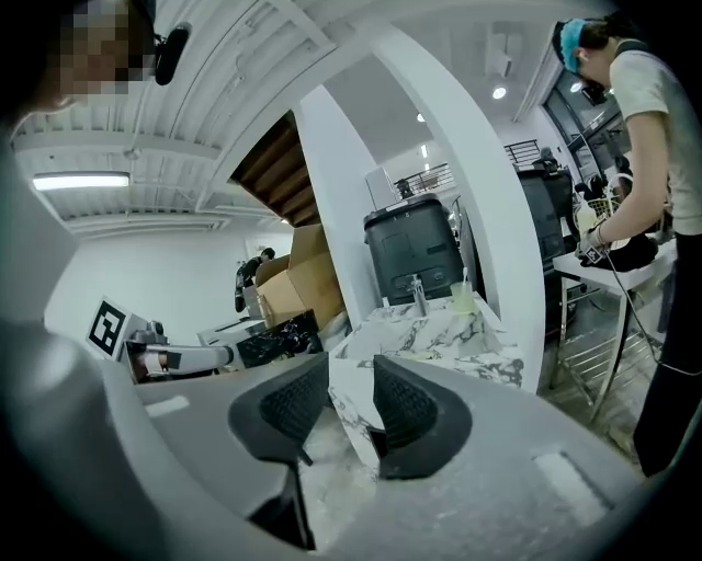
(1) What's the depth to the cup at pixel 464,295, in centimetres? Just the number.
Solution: 51.3
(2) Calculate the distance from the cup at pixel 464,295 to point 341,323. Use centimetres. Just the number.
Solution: 97.2
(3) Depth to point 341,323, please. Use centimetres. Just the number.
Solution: 130.3
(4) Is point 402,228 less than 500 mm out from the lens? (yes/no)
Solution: no
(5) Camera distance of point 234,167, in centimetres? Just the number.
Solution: 150.8
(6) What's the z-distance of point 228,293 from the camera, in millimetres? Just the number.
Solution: 2647
